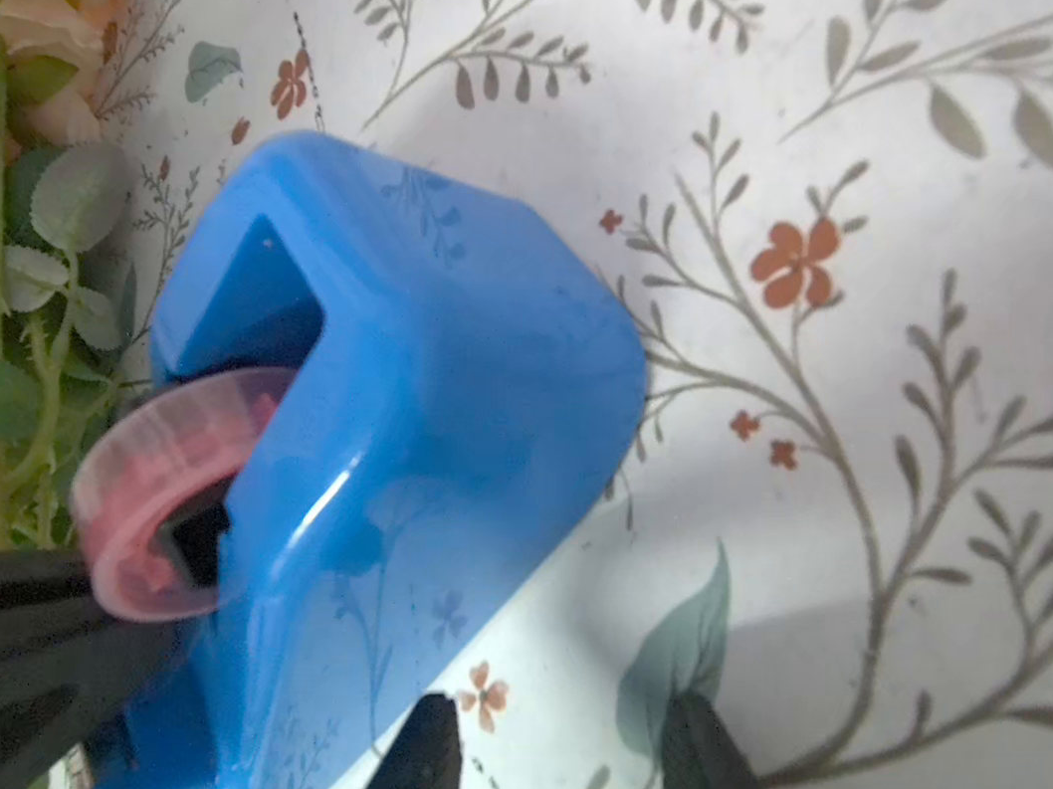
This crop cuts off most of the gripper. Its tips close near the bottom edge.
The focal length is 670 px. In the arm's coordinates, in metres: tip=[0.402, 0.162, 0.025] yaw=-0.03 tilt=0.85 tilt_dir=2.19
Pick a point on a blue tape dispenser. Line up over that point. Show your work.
Blue tape dispenser: at (381, 437)
Going straight down, the gripper lands at: (613, 712)
Error right in the picture ~ -0.001 m
Error up in the picture ~ 0.038 m
Picture right, in the arm's axes = (cos(yaw), sin(yaw)) = (cos(-0.03), sin(-0.03)) = (1.000, -0.030)
Picture up, in the arm's axes = (-sin(yaw), cos(yaw)) = (0.030, 1.000)
Move = error right * picture right + error up * picture up = -0.001 * (1.000, -0.030) + 0.038 * (0.030, 1.000) = (0.000, 0.038) m
New position = tip + move = (0.402, 0.162) + (0.000, 0.038) = (0.402, 0.200) m
Length of the move = sqrt(0.000**2 + 0.038**2) = 0.038 m
Already lined up (within 0.02 m)? 0.038 >= 0.02, so no
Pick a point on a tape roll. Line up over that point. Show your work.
Tape roll: at (175, 450)
Going straight down, the gripper lands at: (613, 712)
Error right in the picture ~ -0.032 m
Error up in the picture ~ 0.037 m
Picture right, in the arm's axes = (cos(yaw), sin(yaw)) = (cos(-0.03), sin(-0.03)) = (1.000, -0.030)
Picture up, in the arm's axes = (-sin(yaw), cos(yaw)) = (0.030, 1.000)
Move = error right * picture right + error up * picture up = -0.032 * (1.000, -0.030) + 0.037 * (0.030, 1.000) = (-0.031, 0.038) m
New position = tip + move = (0.402, 0.162) + (-0.031, 0.038) = (0.371, 0.200) m
Length of the move = sqrt((-0.031)**2 + 0.038**2) = 0.049 m
Already lined up (within 0.02 m)? 0.049 >= 0.02, so no
